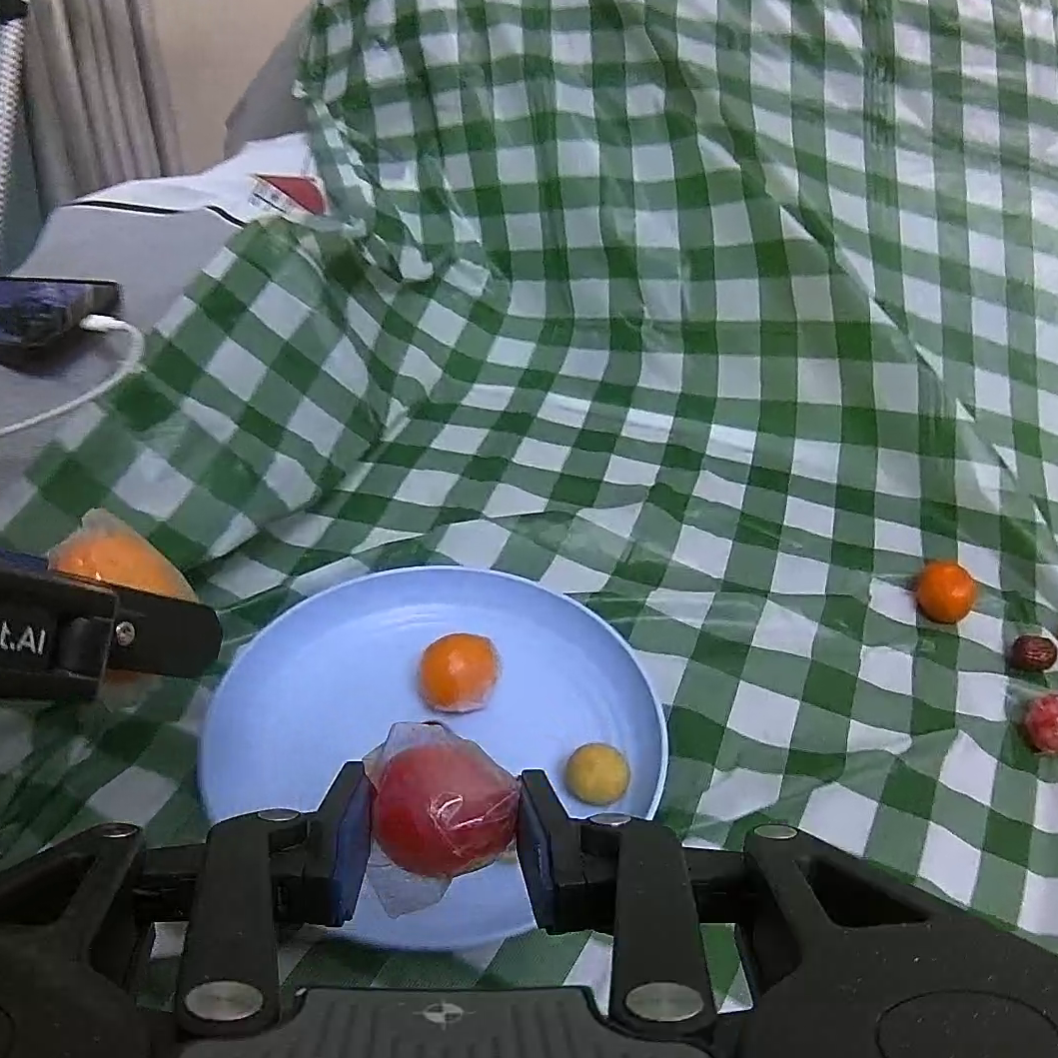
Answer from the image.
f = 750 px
i need the depth for the dark date
Report lengths in cm. No need to be exact. Say it as you would aloud. -> thirty-two centimetres
how wide is the small yellow fruit at column 597, row 770, more than 1 centimetre? Yes or no? -> yes
how far apart the small yellow fruit at column 597, row 770 and the wrapped red fruit at column 1050, row 723
Report lengths in cm. No need to be exact. Say it as you would aloud. -> twenty-four centimetres
Could you estimate how far the small yellow fruit at column 597, row 770 is from the camera? Report lengths in cm. No need to be exact. Say it as you would aloud. -> thirty centimetres
